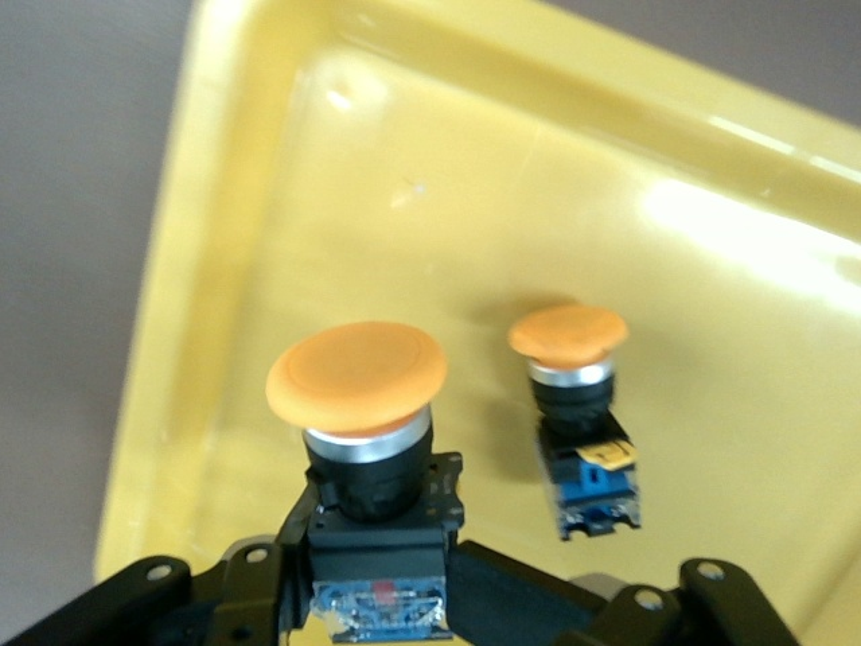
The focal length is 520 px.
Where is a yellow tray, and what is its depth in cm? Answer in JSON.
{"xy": [447, 167], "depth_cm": 18.2}
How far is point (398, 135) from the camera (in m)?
0.18
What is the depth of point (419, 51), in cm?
16.4
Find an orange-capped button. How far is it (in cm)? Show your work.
Pixel: (357, 377)
Opposite edges: (268, 378), (444, 378)
Apparent size = 444 − 268 = 176 px
Physical size ≈ 4.2 cm
Depth = focal length × physical size / apparent size = 520 × 4.2 / 176 = 12.4 cm
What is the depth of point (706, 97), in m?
0.15
